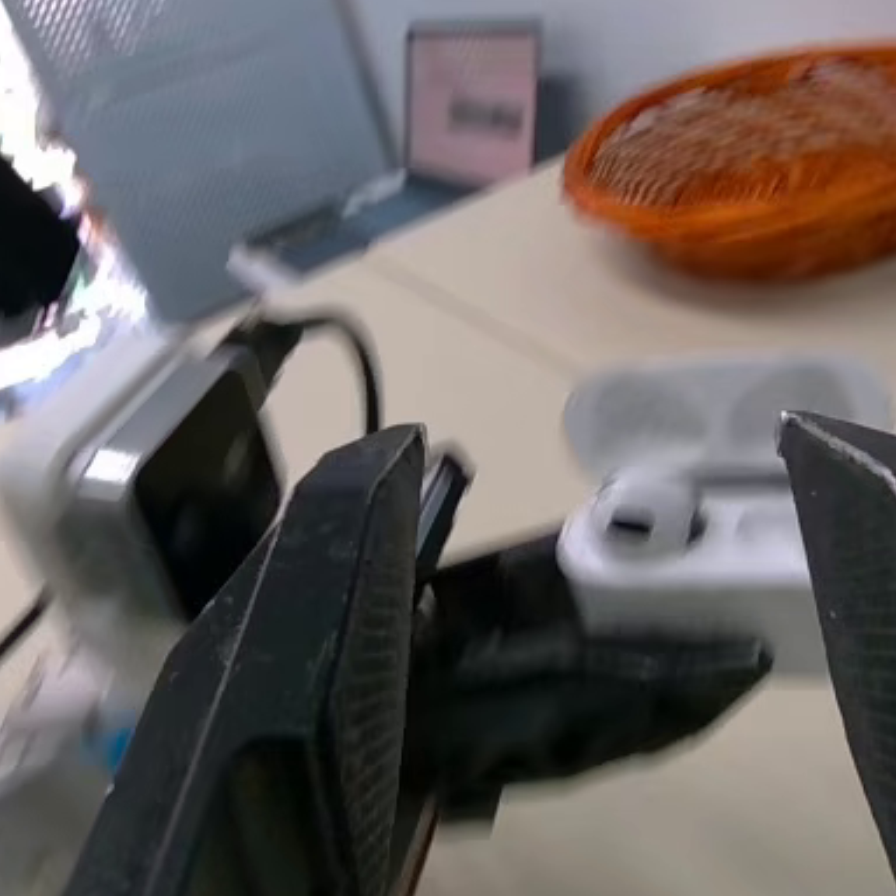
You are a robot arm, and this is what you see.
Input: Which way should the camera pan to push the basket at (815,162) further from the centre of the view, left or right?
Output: left
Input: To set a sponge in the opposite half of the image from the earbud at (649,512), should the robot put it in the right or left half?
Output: left
